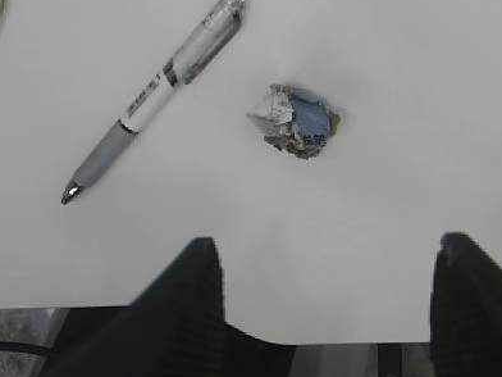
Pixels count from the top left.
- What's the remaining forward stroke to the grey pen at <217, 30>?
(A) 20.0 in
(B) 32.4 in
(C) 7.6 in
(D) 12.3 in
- C
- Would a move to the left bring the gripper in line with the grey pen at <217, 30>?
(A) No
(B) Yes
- B
